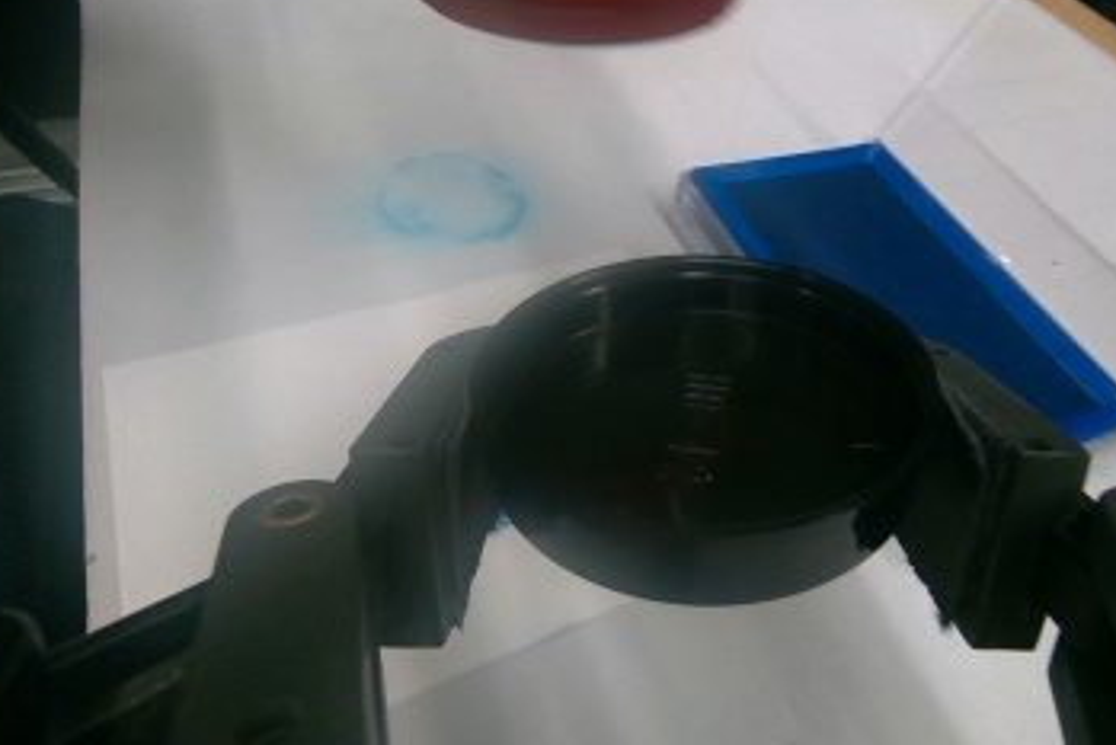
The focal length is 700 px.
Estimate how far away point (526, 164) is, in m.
0.249
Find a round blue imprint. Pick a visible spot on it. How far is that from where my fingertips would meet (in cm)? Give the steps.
Where the fingertips would meet: at (683, 401), depth ≈ 11.2 cm
Round blue imprint: at (449, 196), depth ≈ 23.3 cm
Forward = object depth - fingertip depth = 23.3 - 11.2 = 12.1 cm
Right of the fingertips ≈ -6.9 cm
Down from the fingertips ≈ -6.2 cm
Total distance = √(forward² + right² + down²) = √(12.1² + (-6.9)² + (-6.2)²) = 15.2 cm
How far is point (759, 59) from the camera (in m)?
0.325
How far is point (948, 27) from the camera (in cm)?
38.4
